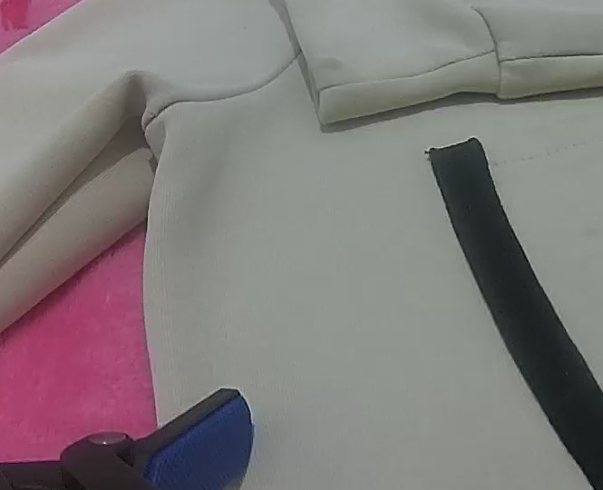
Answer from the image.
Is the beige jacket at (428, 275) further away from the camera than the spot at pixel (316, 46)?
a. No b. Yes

a

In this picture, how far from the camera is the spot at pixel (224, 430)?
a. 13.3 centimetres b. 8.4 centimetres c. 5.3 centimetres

a

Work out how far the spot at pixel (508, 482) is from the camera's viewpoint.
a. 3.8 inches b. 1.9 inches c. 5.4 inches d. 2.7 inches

c

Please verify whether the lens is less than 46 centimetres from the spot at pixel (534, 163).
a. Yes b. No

a

